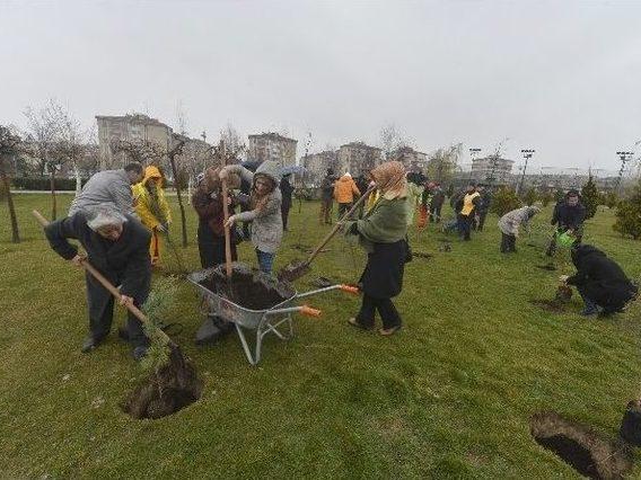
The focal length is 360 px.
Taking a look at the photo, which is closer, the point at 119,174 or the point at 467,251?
the point at 119,174

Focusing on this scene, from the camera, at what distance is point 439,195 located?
13.2m

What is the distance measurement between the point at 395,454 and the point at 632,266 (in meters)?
8.71

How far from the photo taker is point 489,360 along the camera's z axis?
384 cm

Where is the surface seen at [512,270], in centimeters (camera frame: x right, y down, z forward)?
(401, 65, 738)

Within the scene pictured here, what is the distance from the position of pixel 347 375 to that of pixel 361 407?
0.43 meters

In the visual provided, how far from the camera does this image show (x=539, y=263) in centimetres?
803

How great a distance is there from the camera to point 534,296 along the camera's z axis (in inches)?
233

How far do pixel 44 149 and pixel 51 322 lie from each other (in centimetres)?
1448

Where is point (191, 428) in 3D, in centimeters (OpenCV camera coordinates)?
(-95, 140, 273)

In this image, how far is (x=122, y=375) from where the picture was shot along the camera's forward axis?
3347 mm

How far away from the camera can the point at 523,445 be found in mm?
2659

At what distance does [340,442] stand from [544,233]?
28.6 feet

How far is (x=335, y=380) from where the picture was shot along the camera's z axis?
11.1ft

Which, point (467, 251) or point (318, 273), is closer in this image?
point (318, 273)

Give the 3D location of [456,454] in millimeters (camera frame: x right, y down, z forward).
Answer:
(979, 1543, 2563)

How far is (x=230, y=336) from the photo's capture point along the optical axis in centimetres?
406

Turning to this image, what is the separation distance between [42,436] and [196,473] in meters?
1.24

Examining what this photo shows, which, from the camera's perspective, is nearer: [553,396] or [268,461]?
[268,461]

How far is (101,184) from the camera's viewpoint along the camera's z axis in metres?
4.22

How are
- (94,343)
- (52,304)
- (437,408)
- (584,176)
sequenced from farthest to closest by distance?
(584,176) > (52,304) > (94,343) > (437,408)

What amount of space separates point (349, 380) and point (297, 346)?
0.78 m

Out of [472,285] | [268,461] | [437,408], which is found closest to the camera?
[268,461]
